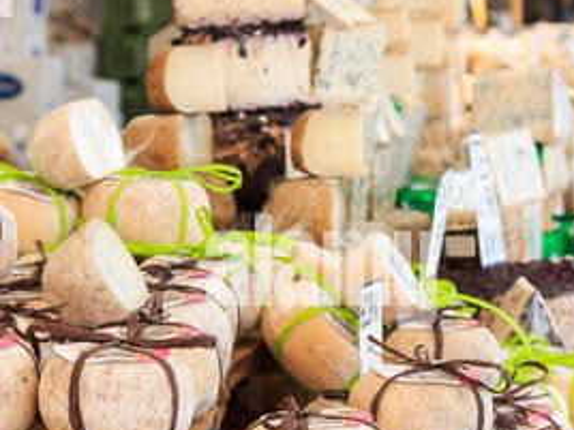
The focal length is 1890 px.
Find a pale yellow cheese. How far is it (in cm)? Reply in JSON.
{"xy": [328, 142], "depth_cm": 184.1}
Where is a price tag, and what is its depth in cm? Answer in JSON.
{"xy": [487, 206], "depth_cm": 192.1}
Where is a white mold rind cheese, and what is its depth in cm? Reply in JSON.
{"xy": [93, 277], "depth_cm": 141.1}
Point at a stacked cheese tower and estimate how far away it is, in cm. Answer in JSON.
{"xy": [232, 39], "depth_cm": 184.5}
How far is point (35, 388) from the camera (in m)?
1.395
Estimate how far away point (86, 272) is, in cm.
141.3
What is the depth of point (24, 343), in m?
1.405
